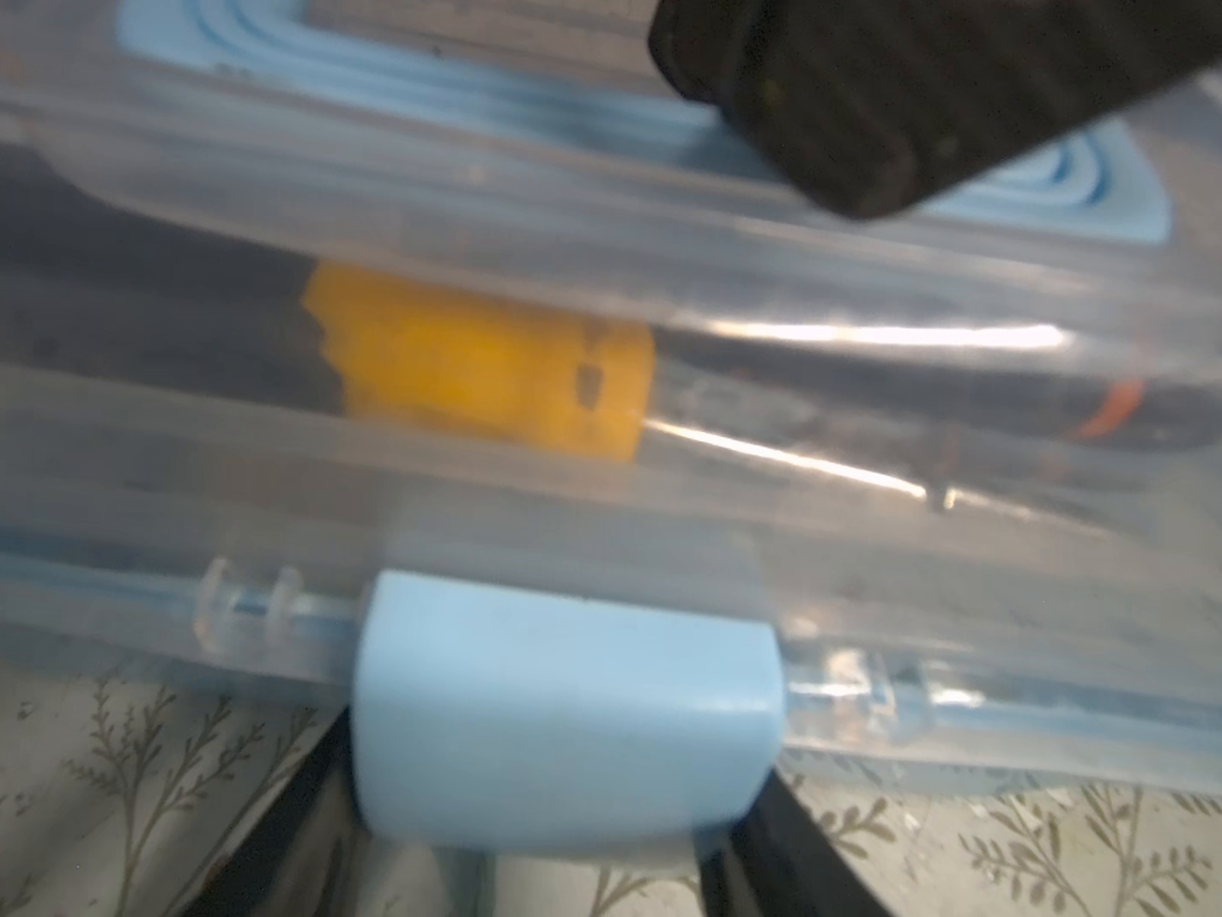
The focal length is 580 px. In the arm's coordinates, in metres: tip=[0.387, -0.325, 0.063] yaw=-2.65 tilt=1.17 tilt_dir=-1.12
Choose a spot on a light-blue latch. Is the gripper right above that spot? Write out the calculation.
Light-blue latch: pixel (565, 716)
Going straight down, the gripper lands at: (524, 737)
Gap right in the image ≈ 0.001 m
Gap up in the image ≈ -0.006 m, after correcting for the viewing angle (in raw pixels, the point is above the landing spot)
Image right, in the arm's axes = (cos(yaw), sin(yaw)) = (cos(-2.65), sin(-2.65)) = (-0.882, -0.472)
Image up, in the arm's axes = (-sin(yaw), cos(yaw)) = (0.472, -0.882)
Move = gap right * image right + gap up * image up = 0.001 * (-0.882, -0.472) + (-0.006) * (0.472, -0.882) = (-0.004, 0.005) m
Goal = tip + move = (0.387, -0.325) + (-0.004, 0.005) = (0.383, -0.320) m
Length of the move = sqrt((-0.004)^2 + 0.005^2) = 0.006 m
Lined up (within 0.02 m)? 0.006 < 0.02, so yes
